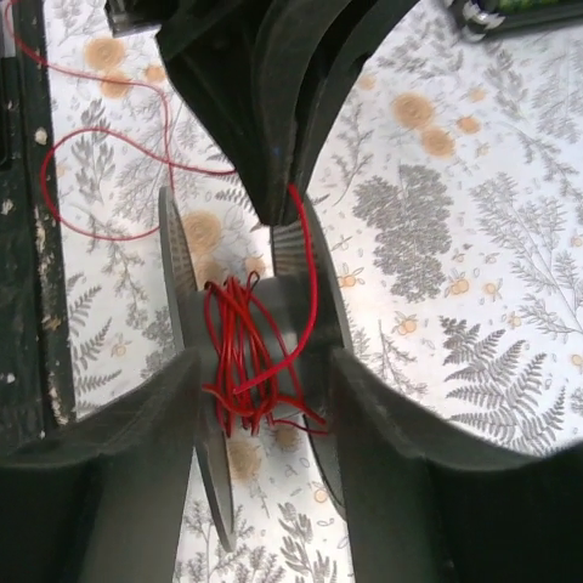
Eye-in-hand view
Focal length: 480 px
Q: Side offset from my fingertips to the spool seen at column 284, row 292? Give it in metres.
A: Relative to the jaws, the side-to-side position of the spool seen at column 284, row 292 is 0.008 m to the right.
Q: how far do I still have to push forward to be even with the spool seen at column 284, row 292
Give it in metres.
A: The along-axis distance from the fingertips to the spool seen at column 284, row 292 works out to 0.075 m.
